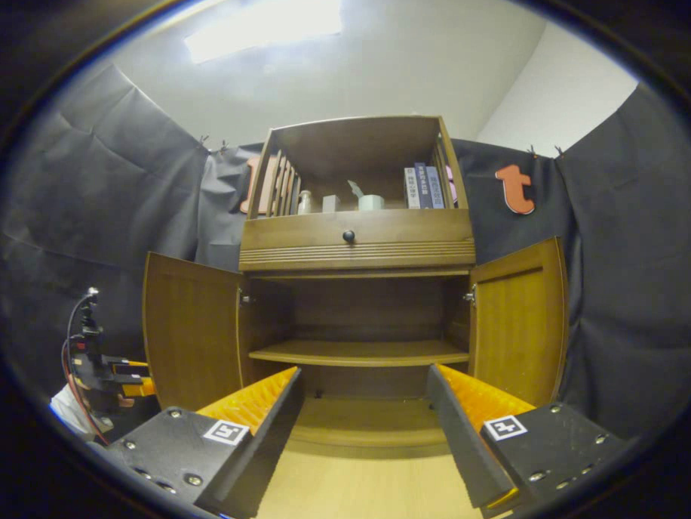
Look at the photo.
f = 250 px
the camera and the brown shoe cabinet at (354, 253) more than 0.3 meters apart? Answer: yes
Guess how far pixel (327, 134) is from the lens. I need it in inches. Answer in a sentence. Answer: The distance between the lens and pixel (327, 134) is 31.5 inches.
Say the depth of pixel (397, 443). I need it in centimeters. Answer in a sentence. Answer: The range from the camera to pixel (397, 443) is 49.5 centimeters.
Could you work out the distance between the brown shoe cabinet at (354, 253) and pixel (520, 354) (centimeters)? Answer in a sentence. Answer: The distance of the brown shoe cabinet at (354, 253) from pixel (520, 354) is about 40.6 centimeters.
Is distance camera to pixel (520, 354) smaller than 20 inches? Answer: yes
